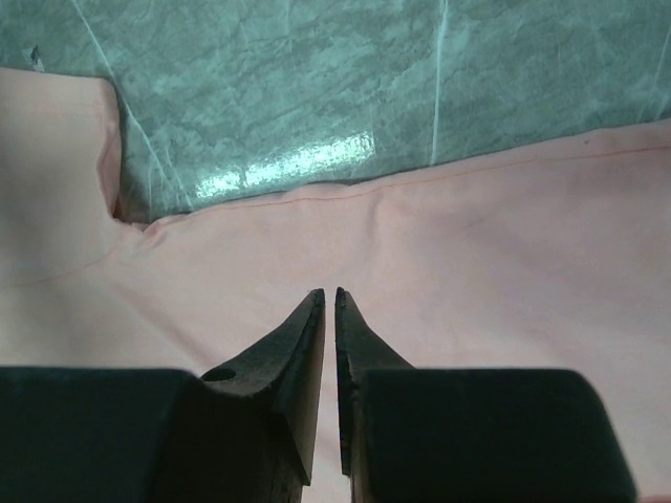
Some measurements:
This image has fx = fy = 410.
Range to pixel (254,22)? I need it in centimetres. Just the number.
21.2
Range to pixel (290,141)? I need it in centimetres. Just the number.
22.6
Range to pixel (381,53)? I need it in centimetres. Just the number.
20.2
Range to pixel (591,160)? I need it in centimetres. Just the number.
19.2
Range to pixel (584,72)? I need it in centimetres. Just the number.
18.3
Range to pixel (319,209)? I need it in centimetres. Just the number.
23.2
